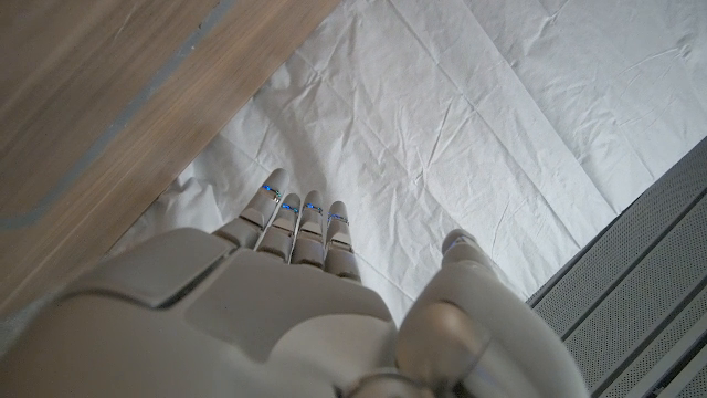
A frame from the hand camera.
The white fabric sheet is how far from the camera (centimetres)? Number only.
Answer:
57.3
